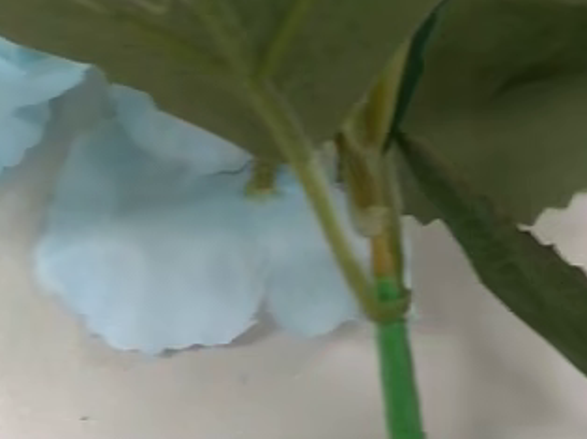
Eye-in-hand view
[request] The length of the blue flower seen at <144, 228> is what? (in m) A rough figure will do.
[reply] Roughly 0.05 meters.
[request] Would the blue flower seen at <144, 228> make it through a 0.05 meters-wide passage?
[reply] Yes.
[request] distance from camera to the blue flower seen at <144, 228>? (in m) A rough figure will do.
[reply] Roughly 0.12 meters.
